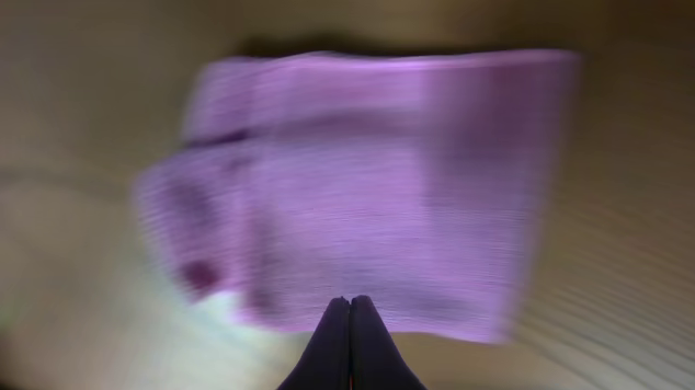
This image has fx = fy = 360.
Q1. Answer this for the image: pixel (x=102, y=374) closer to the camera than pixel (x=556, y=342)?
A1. No

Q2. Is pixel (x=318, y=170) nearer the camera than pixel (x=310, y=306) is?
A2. Yes

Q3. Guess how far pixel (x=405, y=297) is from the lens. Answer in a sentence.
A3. Pixel (x=405, y=297) sits 7.8in from the camera.

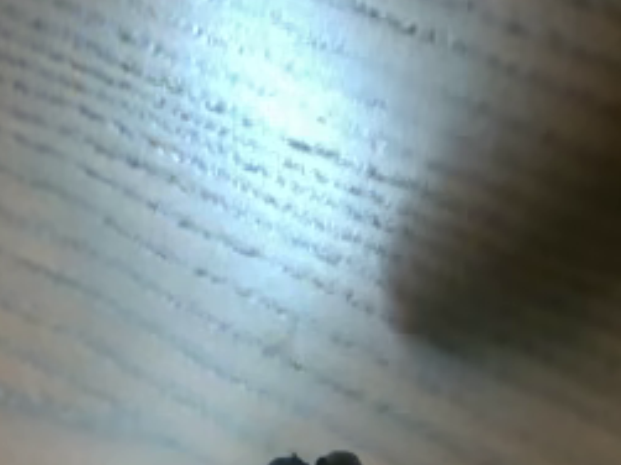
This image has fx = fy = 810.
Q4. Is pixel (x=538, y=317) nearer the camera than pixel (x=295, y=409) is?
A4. Yes

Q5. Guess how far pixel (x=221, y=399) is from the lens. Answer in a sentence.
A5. Pixel (x=221, y=399) sits 4.9in from the camera.

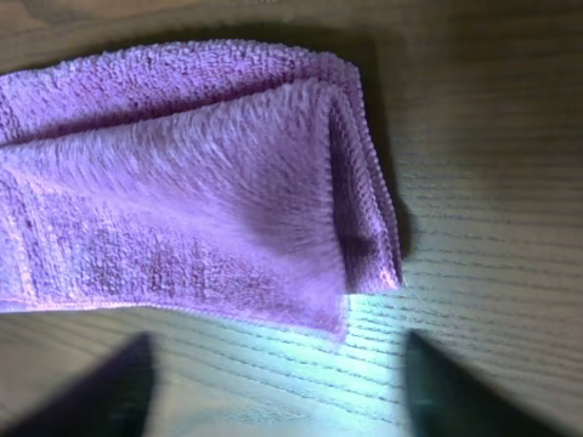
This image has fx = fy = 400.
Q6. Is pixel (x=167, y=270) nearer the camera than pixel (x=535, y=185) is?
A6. No

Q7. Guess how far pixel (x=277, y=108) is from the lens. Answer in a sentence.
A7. Pixel (x=277, y=108) sits 4.8in from the camera.

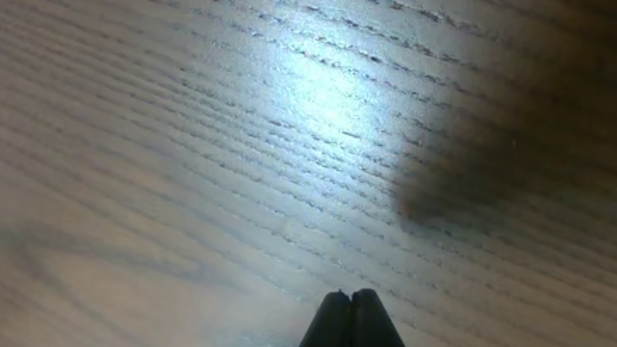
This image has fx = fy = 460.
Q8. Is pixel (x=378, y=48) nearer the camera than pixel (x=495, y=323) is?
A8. Yes

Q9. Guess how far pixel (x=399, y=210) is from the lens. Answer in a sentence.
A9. Pixel (x=399, y=210) sits 4.1in from the camera.

